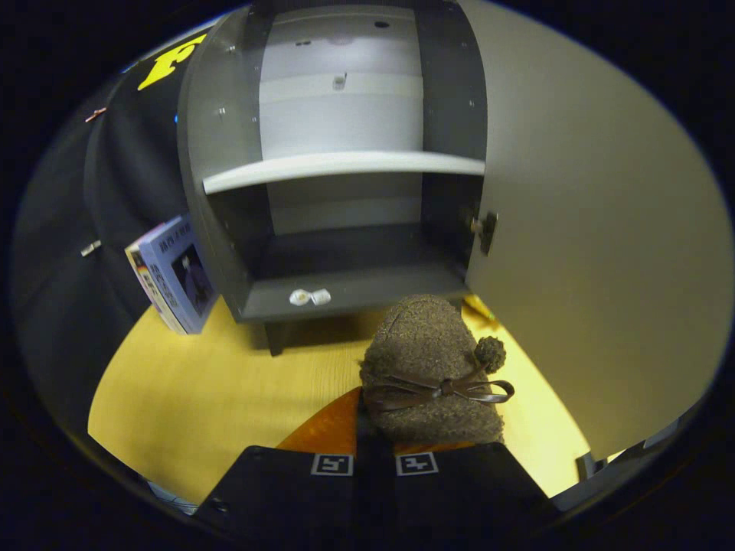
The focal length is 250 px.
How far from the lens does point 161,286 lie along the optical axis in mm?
343

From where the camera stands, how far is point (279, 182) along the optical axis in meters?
0.478

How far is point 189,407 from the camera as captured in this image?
0.274 m

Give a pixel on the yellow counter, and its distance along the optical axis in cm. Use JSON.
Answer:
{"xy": [203, 397], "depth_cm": 29.8}

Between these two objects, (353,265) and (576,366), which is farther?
(353,265)

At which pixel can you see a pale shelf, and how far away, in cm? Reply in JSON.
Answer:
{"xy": [339, 167], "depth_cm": 22.8}

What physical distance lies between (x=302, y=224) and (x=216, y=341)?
13.48 inches

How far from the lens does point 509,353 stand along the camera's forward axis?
373mm

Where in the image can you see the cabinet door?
(599,253)

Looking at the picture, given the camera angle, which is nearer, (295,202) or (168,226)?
(168,226)

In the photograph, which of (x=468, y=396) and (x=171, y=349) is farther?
(x=171, y=349)

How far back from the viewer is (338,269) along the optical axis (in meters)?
0.398

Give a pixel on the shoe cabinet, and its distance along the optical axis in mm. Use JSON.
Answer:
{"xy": [339, 291], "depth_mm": 346}

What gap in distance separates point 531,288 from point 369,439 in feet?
0.724

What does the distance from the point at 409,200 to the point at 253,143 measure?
0.363 meters

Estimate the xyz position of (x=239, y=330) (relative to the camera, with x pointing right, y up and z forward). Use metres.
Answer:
(-0.256, -0.124, 0.442)

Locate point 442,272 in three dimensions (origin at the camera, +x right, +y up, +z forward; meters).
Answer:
(0.116, 0.007, 0.379)

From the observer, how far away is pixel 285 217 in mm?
528

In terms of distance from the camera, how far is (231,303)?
0.291 metres

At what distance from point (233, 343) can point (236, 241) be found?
0.235 m

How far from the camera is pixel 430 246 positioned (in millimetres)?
460
